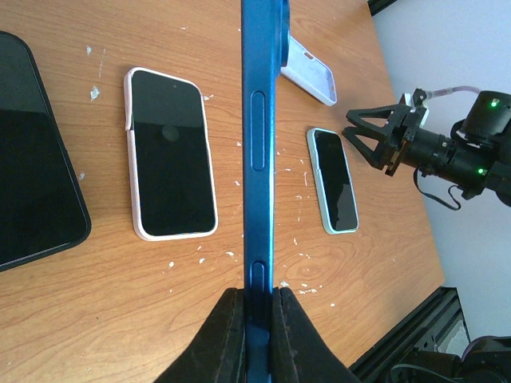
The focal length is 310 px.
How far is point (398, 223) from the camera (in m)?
0.587
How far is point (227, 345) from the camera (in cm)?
6.1
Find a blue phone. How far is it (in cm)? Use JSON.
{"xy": [265, 17], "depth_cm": 6.7}
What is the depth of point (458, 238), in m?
0.692
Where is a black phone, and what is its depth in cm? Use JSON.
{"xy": [171, 169], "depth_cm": 26.8}
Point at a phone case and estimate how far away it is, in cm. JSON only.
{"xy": [128, 96], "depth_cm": 25.7}
